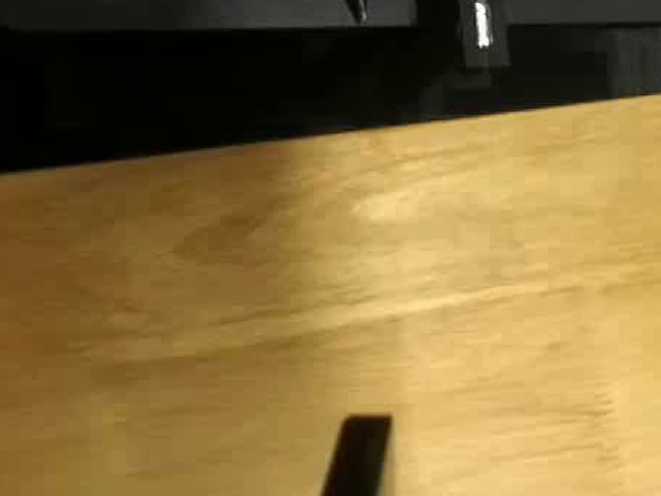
> What's the camera's distance to pixel [430, 135]?
About 34.7 centimetres.
> Tell me the distance from the camera to pixel [241, 347].
About 33.6 centimetres.
> How long would a straight line from pixel [314, 52] to pixel [603, 71] be?
About 13.5 centimetres.
> Tell me how far into the scene pixel [71, 216] sits, measured from the camera.
About 33.1 centimetres.
